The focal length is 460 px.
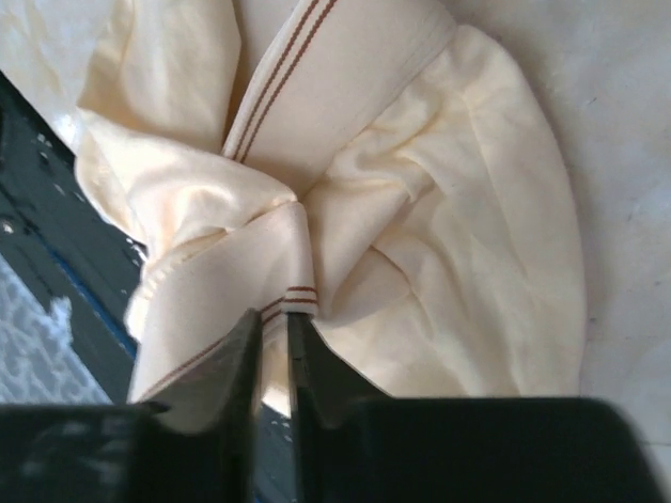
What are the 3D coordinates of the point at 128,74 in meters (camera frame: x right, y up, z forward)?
(-0.076, 0.065, 0.163)

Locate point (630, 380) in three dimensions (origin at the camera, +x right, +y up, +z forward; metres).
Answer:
(0.083, -0.037, 0.139)

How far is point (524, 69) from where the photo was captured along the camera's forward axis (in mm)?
126

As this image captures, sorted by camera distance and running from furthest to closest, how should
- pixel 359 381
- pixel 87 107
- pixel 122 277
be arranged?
pixel 122 277 → pixel 87 107 → pixel 359 381

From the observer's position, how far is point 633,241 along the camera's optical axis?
0.419 ft

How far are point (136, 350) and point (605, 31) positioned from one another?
25.1 centimetres

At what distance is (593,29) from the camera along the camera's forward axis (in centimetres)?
11.8

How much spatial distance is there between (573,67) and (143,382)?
0.151m

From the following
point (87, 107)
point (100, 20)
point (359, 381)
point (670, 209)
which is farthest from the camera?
point (100, 20)

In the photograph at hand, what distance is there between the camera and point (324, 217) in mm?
145

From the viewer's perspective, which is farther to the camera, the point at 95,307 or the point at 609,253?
the point at 95,307

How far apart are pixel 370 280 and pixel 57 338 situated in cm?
25.3

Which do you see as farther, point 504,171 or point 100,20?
point 100,20

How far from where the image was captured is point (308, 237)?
14.1 centimetres

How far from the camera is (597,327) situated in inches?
5.43

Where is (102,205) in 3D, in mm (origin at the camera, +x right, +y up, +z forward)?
(-110, 22, 209)

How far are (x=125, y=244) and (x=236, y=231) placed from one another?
120 millimetres

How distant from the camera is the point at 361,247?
0.469ft

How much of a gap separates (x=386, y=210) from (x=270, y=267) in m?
0.039

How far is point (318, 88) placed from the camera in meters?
0.134

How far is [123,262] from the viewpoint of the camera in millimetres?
239

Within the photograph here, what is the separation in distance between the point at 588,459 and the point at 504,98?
0.357 feet

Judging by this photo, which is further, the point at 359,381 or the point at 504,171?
the point at 504,171
